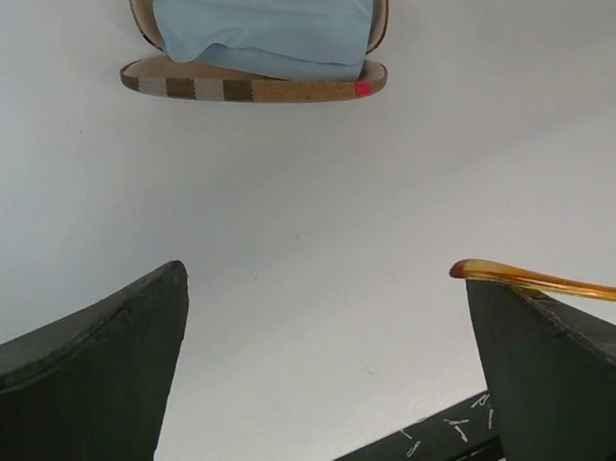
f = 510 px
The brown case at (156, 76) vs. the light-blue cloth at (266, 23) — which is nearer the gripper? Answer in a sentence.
The fingertips lie closer to one of the brown case at (156, 76) and the light-blue cloth at (266, 23): the brown case.
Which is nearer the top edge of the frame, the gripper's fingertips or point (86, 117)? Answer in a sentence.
Point (86, 117) is closer to the top edge than the gripper's fingertips.
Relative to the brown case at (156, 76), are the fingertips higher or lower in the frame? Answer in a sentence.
In the frame, the fingertips appear lower than the brown case at (156, 76).
